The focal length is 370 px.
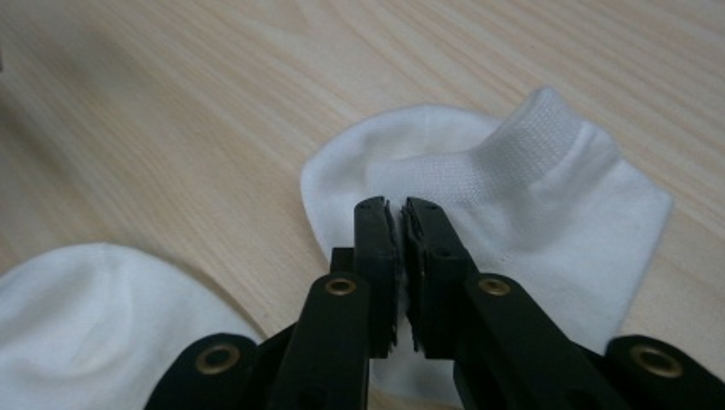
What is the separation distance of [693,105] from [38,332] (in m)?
0.23

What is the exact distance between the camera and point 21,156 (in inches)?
5.47

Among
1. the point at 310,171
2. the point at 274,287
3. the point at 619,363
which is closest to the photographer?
the point at 619,363

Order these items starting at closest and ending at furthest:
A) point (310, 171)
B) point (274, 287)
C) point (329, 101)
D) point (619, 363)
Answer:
point (619, 363)
point (310, 171)
point (274, 287)
point (329, 101)

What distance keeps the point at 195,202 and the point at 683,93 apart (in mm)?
179

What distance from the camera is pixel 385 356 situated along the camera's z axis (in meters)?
0.08

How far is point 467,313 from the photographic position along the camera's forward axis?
0.07 metres

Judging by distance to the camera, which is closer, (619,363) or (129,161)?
(619,363)

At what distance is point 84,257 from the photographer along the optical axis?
114 millimetres

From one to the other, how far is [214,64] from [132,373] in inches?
4.45

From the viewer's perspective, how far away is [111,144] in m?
0.14

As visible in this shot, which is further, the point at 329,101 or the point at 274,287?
the point at 329,101

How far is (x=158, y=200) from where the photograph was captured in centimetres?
13.0

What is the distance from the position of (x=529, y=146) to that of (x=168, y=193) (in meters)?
0.12

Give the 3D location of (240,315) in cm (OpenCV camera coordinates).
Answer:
(-3.7, 3.4, 11.3)

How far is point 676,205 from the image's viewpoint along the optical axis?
0.396 feet

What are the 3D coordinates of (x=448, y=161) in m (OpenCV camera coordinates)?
(0.022, -0.011, 0.094)

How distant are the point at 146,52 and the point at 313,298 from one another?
0.463 ft

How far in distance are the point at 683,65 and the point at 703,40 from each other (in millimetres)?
15

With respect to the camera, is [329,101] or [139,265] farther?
[329,101]

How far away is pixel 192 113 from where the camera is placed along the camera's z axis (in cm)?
14.1

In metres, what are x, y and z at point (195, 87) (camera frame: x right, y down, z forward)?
(-0.065, -0.046, 0.145)

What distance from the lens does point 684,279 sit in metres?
0.11
